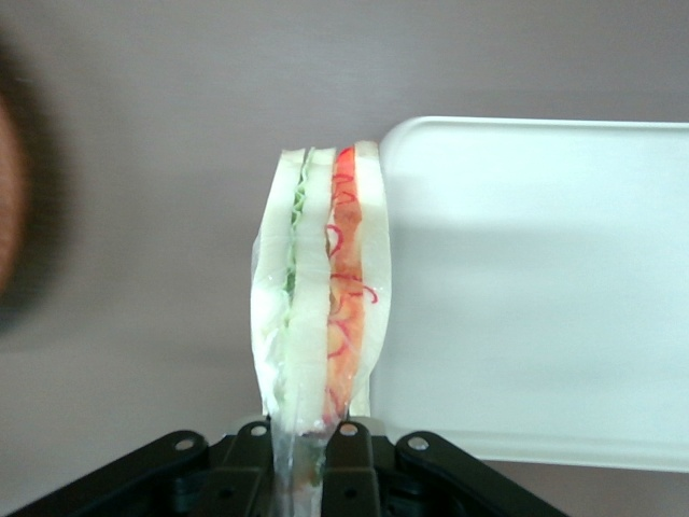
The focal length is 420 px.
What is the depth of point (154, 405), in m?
0.363
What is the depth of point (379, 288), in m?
0.139
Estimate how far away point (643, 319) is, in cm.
31.3
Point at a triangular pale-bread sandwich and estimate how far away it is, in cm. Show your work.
Pixel: (318, 287)
Opposite edges: (251, 329), (385, 329)
Apparent size = 385 - 251 = 134 px
Physical size ≈ 4.3 cm
Depth = focal length · physical size / apparent size = 420 · 4.3 / 134 = 13.5 cm
